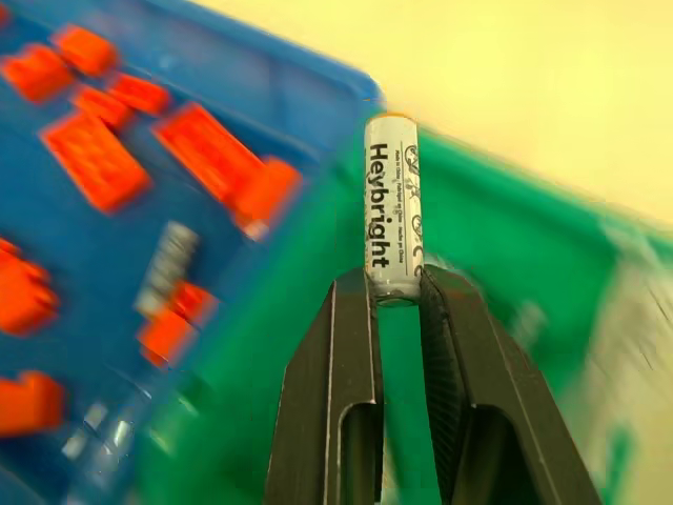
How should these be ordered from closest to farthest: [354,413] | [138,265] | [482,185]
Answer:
[354,413] < [482,185] < [138,265]

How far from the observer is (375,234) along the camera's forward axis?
9.6 centimetres

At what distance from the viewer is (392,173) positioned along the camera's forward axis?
0.101m

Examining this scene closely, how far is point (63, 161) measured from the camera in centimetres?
21.7

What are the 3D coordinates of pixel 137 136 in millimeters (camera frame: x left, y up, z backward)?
(109, 65, -231)

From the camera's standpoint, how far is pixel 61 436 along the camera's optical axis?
6.50 inches

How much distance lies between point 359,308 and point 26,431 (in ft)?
0.546

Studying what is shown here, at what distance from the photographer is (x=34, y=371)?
0.176 meters

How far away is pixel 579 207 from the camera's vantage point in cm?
13.6

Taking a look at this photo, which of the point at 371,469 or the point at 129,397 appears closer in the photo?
the point at 371,469

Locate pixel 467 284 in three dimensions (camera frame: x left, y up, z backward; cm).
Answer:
(-2.6, -0.6, -8.0)

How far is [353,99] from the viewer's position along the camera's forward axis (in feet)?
0.682

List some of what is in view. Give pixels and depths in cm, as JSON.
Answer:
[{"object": "battery", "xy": [391, 205], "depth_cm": 9.8}]

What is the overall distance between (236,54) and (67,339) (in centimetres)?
17.2

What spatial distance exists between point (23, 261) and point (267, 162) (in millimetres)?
128

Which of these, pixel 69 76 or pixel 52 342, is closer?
pixel 52 342

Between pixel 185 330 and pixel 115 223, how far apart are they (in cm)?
7.5

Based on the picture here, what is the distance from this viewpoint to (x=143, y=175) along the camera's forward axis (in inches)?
8.47
